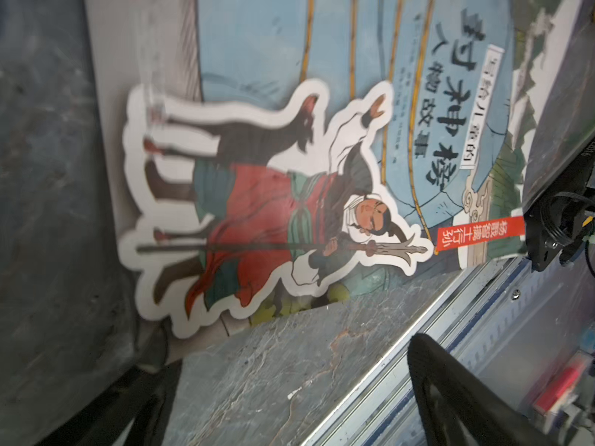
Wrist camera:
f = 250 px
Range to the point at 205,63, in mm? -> 70
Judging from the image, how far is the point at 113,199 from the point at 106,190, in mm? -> 3
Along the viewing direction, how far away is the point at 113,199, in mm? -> 72
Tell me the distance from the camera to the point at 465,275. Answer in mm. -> 187
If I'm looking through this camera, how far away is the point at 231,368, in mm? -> 113
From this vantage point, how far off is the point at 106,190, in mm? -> 72
